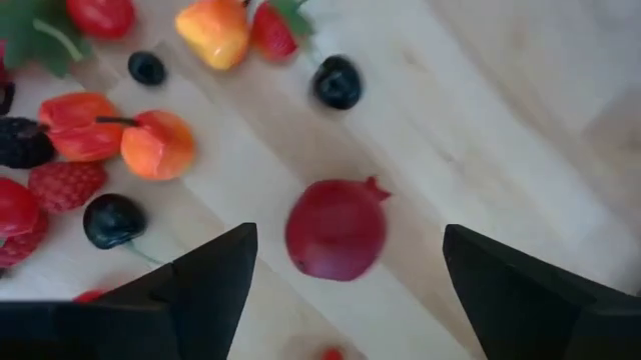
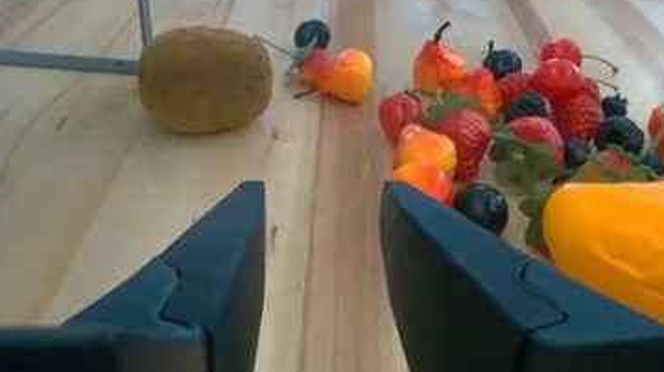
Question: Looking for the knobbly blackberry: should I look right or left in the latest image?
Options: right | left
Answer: right

